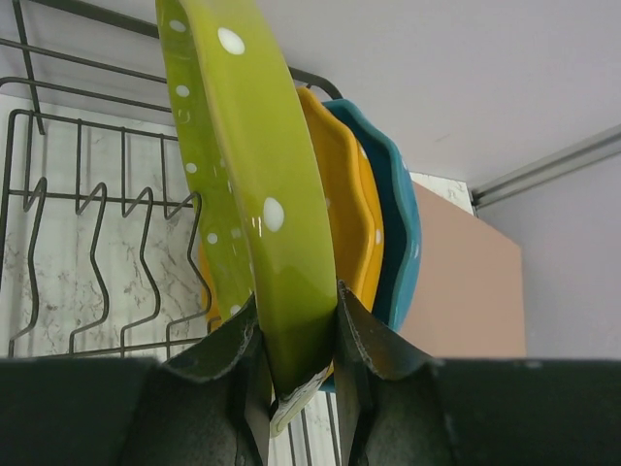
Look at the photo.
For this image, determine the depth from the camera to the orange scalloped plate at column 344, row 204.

7 in

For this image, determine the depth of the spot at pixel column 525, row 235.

23 in

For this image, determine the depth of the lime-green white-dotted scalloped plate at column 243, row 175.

3 in

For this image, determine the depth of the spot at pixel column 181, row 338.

12 in

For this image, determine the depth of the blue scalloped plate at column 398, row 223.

8 in

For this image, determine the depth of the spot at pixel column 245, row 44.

4 in

